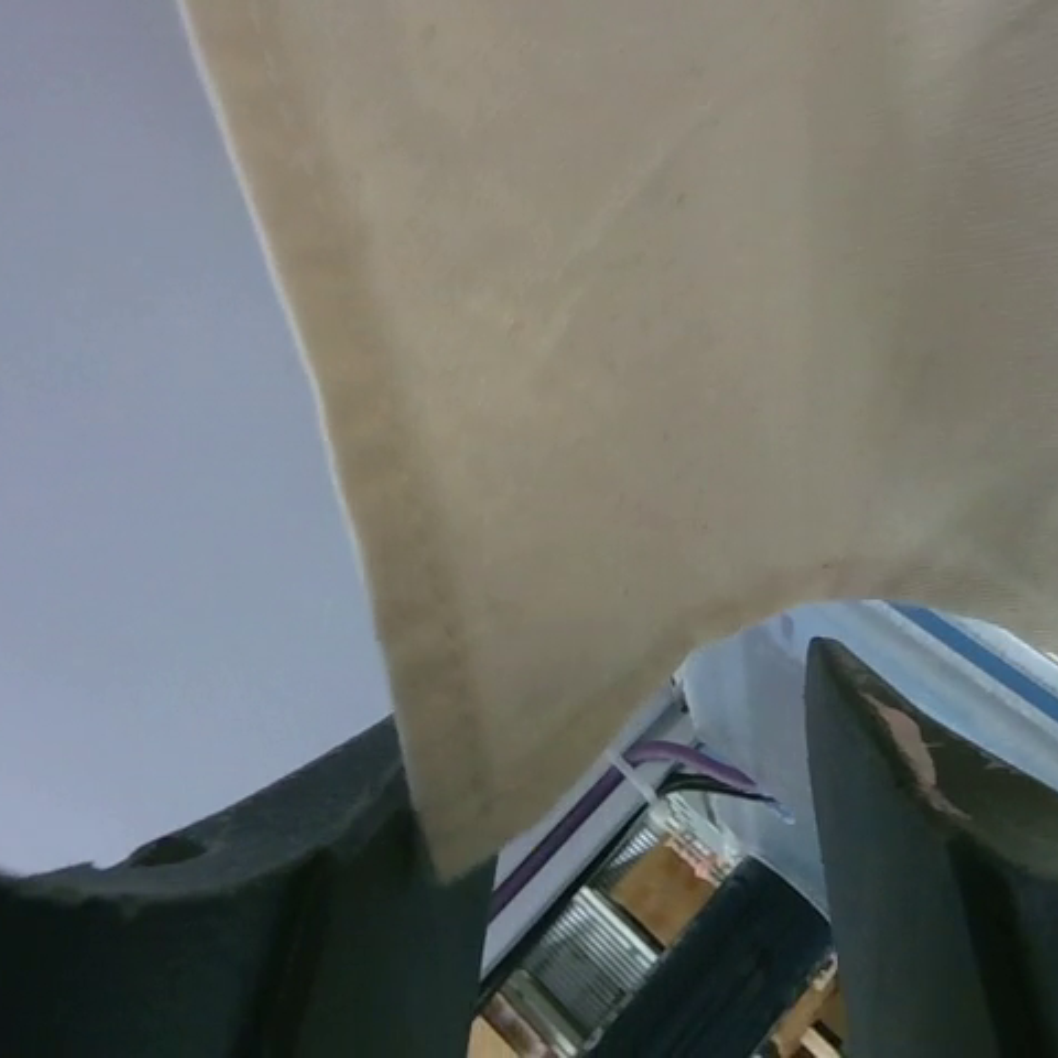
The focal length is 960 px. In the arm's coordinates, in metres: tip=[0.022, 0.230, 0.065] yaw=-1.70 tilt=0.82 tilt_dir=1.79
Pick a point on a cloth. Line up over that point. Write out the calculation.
Cloth: pixel (1028, 314)
Going straight down, the gripper lands at: (868, 445)
Offset right in the picture: about 0.014 m
Offset up in the picture: about 0.048 m
Picture right, in the arm's axes = (cos(yaw), sin(yaw)) = (cos(-1.70), sin(-1.70)) = (-0.129, -0.992)
Picture up, in the arm's axes = (-sin(yaw), cos(yaw)) = (0.992, -0.129)
Move = offset right * picture right + offset up * picture up = 0.014 * (-0.129, -0.992) + 0.048 * (0.992, -0.129) = (0.046, -0.020) m
Target = tip + move = (0.022, 0.230) + (0.046, -0.020) = (0.068, 0.210) m
Distance to move = sqrt(0.046^2 + (-0.020)^2) = 0.050 m
Already lined up (within 0.02 m)? 0.050 >= 0.02, so no
